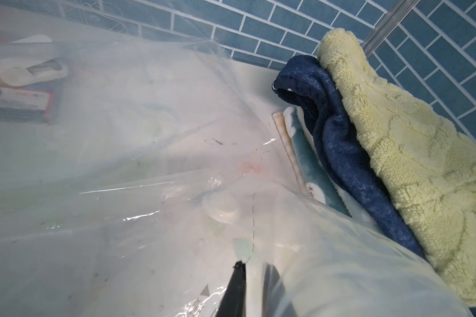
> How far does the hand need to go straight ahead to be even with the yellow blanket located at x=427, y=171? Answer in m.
0.124 m
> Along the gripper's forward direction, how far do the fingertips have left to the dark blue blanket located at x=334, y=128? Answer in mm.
201 mm
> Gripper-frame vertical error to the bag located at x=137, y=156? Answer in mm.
26 mm down
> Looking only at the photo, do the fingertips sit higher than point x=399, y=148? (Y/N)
N
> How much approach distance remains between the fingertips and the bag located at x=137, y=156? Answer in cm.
17.4 cm
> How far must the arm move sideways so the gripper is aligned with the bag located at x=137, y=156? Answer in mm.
164 mm left
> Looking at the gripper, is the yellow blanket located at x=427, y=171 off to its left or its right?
right
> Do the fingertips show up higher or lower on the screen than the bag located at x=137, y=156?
lower
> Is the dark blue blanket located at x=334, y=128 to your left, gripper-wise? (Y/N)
N
